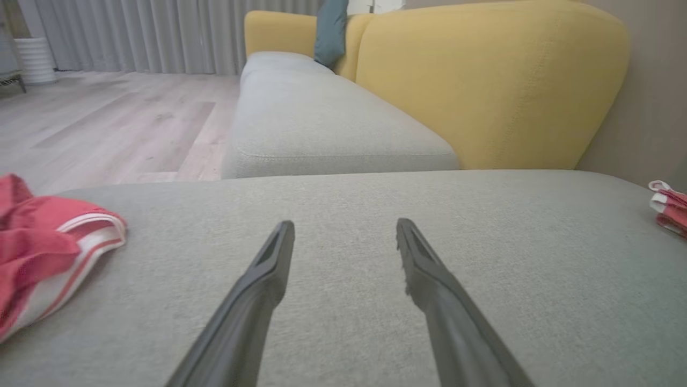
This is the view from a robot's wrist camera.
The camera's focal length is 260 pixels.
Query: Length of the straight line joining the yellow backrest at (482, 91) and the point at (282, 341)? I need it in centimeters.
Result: around 70 cm
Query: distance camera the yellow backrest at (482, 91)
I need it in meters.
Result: around 0.63 m
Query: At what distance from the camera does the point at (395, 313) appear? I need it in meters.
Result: around 0.19 m
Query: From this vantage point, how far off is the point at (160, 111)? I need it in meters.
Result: around 1.77 m
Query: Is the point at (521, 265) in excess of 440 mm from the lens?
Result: no
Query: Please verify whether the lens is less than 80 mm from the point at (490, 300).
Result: no
